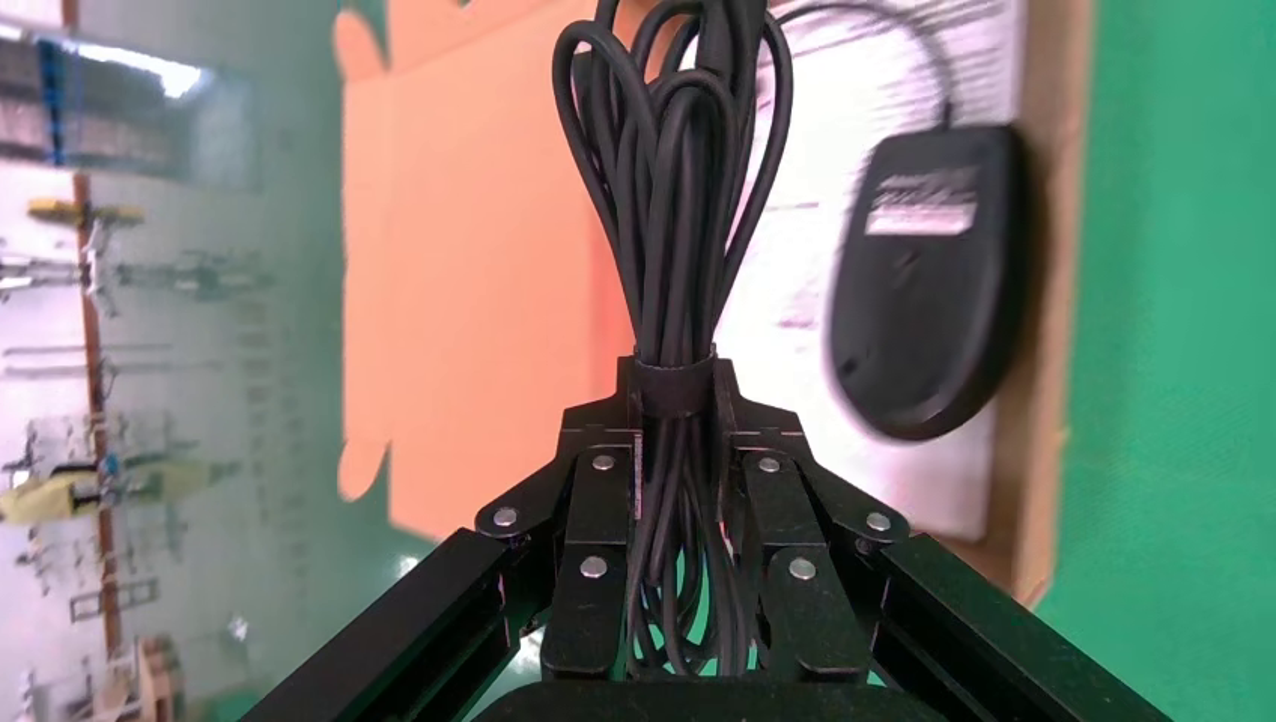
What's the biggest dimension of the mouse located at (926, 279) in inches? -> around 4.1 inches
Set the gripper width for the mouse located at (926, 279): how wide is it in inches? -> around 2.4 inches
